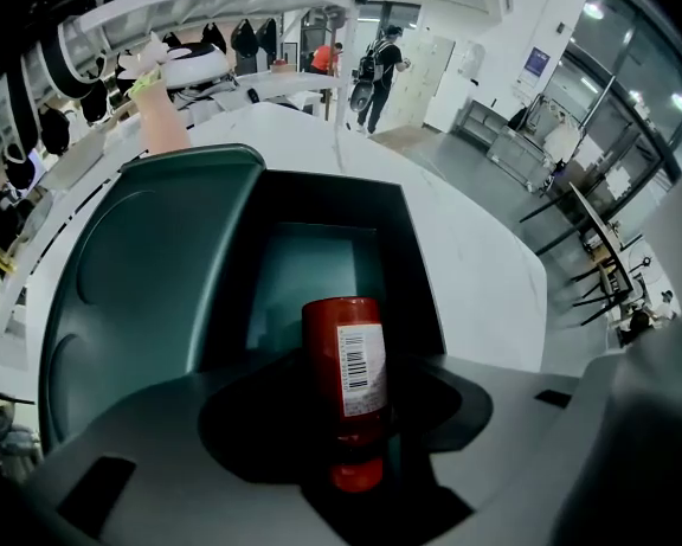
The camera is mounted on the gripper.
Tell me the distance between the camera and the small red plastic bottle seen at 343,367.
About 77 mm.
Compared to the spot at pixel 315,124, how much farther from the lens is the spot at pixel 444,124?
About 2004 mm.
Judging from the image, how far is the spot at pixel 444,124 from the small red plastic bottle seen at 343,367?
About 3877 mm.
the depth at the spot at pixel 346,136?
About 258 mm.
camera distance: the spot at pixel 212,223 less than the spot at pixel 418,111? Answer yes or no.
Yes.
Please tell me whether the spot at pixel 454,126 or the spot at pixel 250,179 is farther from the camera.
The spot at pixel 454,126.
